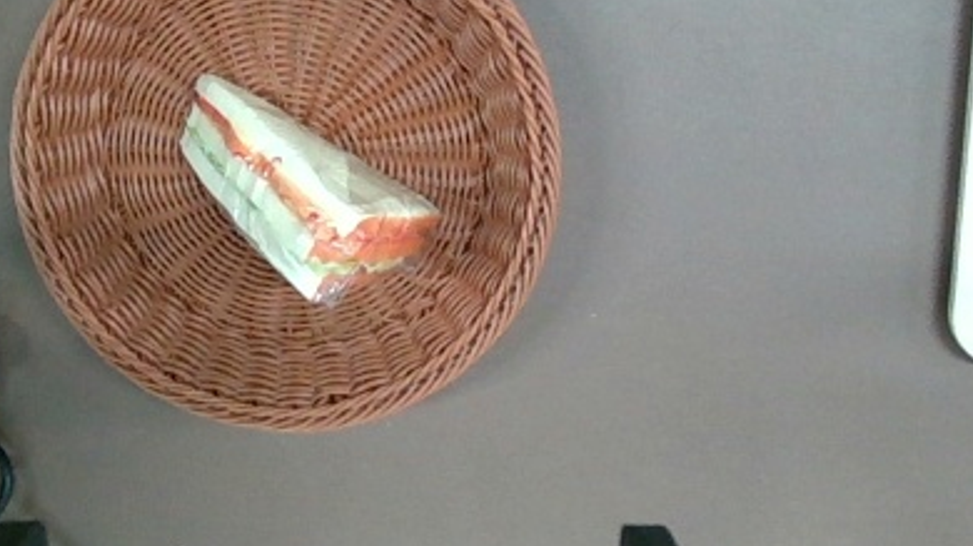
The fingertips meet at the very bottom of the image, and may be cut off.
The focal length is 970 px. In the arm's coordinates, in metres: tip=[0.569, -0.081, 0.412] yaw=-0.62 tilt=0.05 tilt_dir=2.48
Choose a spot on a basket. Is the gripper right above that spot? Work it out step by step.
Basket: pixel (108, 268)
Going straight down, the gripper lands at: (419, 220)
Error right in the picture ~ -0.179 m
Error up in the picture ~ -0.031 m
Picture right, in the arm's axes = (cos(yaw), sin(yaw)) = (cos(-0.62), sin(-0.62)) = (0.814, -0.581)
Picture up, in the arm's axes = (-sin(yaw), cos(yaw)) = (0.581, 0.814)
Move = error right * picture right + error up * picture up = -0.179 * (0.814, -0.581) + (-0.031) * (0.581, 0.814) = (-0.164, 0.079) m
New position = tip + move = (0.569, -0.081) + (-0.164, 0.079) = (0.405, -0.002) m
Distance to move = sqrt((-0.164)**2 + 0.079**2) = 0.182 m
Lined up (within 0.02 m)? 0.182 >= 0.02, so no
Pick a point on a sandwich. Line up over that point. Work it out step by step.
Sandwich: pixel (303, 190)
Going straight down, the gripper lands at: (419, 220)
Error right in the picture ~ -0.053 m
Error up in the picture ~ 0.022 m
Picture right, in the arm's axes = (cos(yaw), sin(yaw)) = (cos(-0.62), sin(-0.62)) = (0.814, -0.581)
Picture up, in the arm's axes = (-sin(yaw), cos(yaw)) = (0.581, 0.814)
Move = error right * picture right + error up * picture up = -0.053 * (0.814, -0.581) + 0.022 * (0.581, 0.814) = (-0.030, 0.049) m
New position = tip + move = (0.569, -0.081) + (-0.030, 0.049) = (0.539, -0.032) m
Distance to move = sqrt((-0.030)**2 + 0.049**2) = 0.057 m
Already lined up (within 0.02 m)? 0.057 >= 0.02, so no
